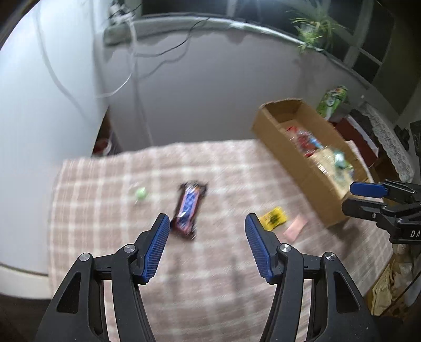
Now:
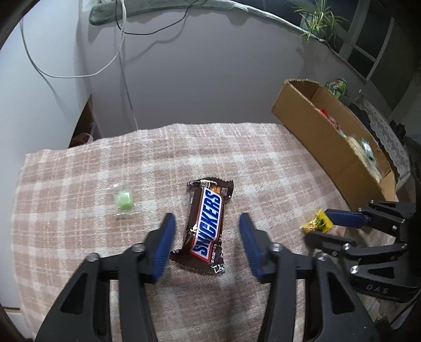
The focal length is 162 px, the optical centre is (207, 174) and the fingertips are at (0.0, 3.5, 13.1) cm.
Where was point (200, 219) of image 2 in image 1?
[182, 206]
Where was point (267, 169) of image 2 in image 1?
[237, 176]
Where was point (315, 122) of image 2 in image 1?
[281, 141]
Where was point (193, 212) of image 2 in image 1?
[179, 203]
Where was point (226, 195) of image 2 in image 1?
[202, 193]
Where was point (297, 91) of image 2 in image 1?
[267, 115]
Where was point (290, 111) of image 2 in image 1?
[264, 131]
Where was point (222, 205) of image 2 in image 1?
[197, 199]
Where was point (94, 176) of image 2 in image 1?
[120, 178]
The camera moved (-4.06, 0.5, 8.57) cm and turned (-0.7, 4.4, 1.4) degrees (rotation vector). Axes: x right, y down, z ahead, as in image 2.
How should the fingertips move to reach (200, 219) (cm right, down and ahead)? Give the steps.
Match in image 1: (182, 206)
Lens distortion: small
Without the rotation = (182, 206) rotated by (0.7, -4.4, -1.4) degrees = (170, 205)
Parallax in x = 170 − 200 = -30 px
Pixels from centre = 170 − 207 = -37 px
Depth = (focal length × move right − pixels from centre × move ahead) ÷ parallax = (162 × (-4.06) − (-37) × 8.57) ÷ (-30) = (-657.72 − (-317.09)) ÷ (-30) = -340.63 ÷ (-30) = 11.4 cm
Right of the camera = (x − centre x) × depth ÷ focal length = (200 − 207) × 11.4 ÷ 162 = -0.5 cm
Down from the camera = (y − centre y) × depth ÷ focal length = (219 − 174) × 11.4 ÷ 162 = 3.2 cm
Offset = (right, down, depth) − fingertips = (-0.5, 3.2, 11.4) − (0.0, 3.5, 13.1) = (-0.5, -0.3, -1.7) cm
Between the fingers? yes
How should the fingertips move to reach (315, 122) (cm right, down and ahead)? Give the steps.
Match in image 1: (281, 141)
Lens distortion: too large to triangulate
Depth ≈ 17.5 cm
Right of the camera ≈ 14.6 cm
Down from the camera ≈ -7.0 cm
Offset = (right, down, depth) − fingertips = (14.6, -7.0, 17.5) − (0.0, 3.5, 13.1) = (14.6, -10.5, 4.4) cm
Between the fingers? no
